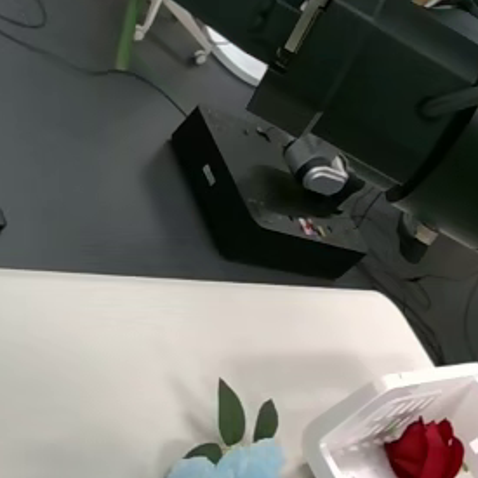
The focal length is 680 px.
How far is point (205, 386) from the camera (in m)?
0.654
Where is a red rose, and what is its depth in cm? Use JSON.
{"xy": [423, 461], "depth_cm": 72.6}
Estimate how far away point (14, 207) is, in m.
1.806
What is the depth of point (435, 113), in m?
0.245
